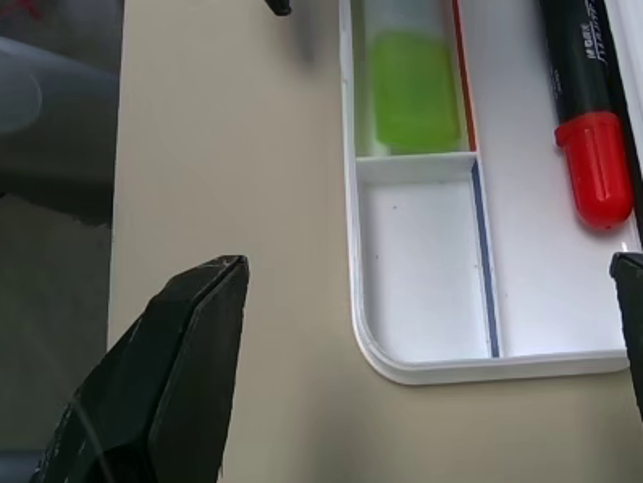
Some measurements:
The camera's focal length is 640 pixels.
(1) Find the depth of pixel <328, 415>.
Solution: approximately 173 mm
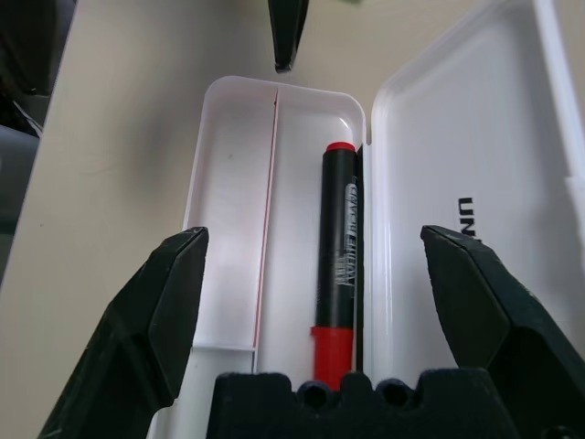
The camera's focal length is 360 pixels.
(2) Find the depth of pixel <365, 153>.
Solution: approximately 184 mm
